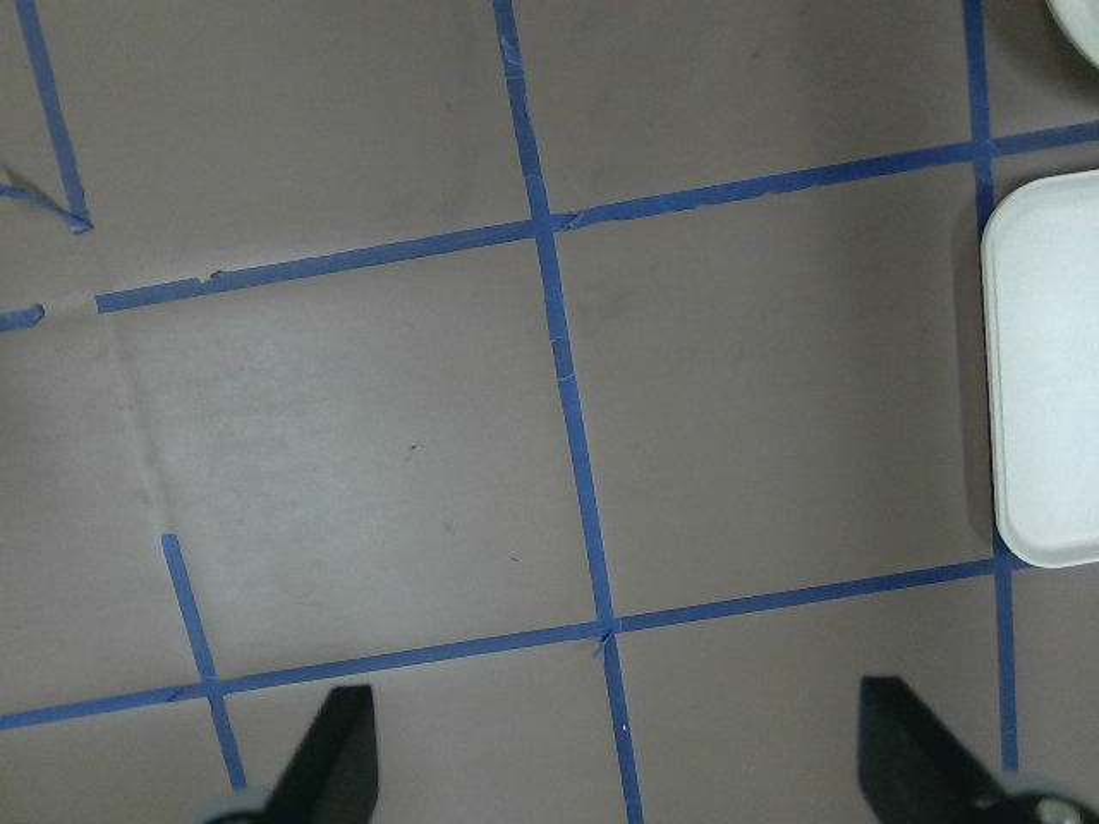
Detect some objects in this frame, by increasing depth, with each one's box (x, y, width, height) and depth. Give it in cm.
1. blue tape: [493, 0, 151, 824], 41.3 cm
2. blue tape: [993, 120, 106, 36], 42.4 cm
3. blue tape: [0, 185, 86, 48], 42.7 cm
4. blue tape: [15, 0, 78, 233], 43.1 cm
5. blue tape: [963, 0, 33, 233], 43.1 cm
6. blue tape: [553, 142, 421, 90], 43.1 cm
7. white plastic tray: [982, 172, 117, 394], 43.4 cm
8. blue tape: [0, 304, 45, 29], 44.0 cm
9. blue tape: [161, 534, 86, 256], 47.0 cm
10. blue tape: [994, 534, 26, 237], 47.4 cm
11. blue tape: [0, 685, 206, 46], 49.4 cm

